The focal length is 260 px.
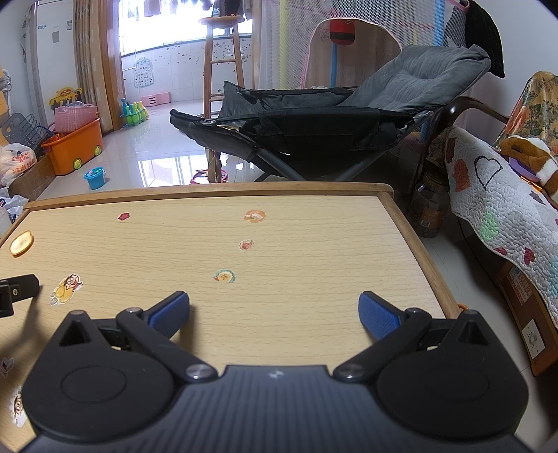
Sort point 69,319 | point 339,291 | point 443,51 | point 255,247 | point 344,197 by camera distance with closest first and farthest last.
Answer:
point 69,319 → point 339,291 → point 255,247 → point 344,197 → point 443,51

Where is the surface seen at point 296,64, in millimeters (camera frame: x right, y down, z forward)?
(96, -768, 1000)

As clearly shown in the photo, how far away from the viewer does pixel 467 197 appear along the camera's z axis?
682 millimetres

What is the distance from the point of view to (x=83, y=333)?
0.066 metres

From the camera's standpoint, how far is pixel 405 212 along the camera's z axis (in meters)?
1.016

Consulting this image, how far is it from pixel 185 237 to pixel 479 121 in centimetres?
160.0

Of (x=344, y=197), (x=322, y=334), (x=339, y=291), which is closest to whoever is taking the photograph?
(x=322, y=334)

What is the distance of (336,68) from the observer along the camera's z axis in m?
2.021

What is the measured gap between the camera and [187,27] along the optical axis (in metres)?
2.776

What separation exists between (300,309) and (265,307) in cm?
2.2

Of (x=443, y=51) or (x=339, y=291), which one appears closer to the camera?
(x=339, y=291)

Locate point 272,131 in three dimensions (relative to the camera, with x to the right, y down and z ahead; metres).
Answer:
(-0.007, -0.212, 0.511)

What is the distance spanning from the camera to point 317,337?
0.141m

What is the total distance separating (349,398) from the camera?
1.81 inches

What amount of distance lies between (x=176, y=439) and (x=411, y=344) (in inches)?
2.67

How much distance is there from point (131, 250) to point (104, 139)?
2.698 metres

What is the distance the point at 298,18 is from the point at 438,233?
3.690ft

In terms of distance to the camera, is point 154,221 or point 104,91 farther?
point 104,91

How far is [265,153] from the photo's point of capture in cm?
53.6

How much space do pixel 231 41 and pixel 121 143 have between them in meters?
2.414

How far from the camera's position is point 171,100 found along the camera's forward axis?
3516 mm

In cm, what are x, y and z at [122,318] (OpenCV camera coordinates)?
(-5.4, 3.0, 7.7)
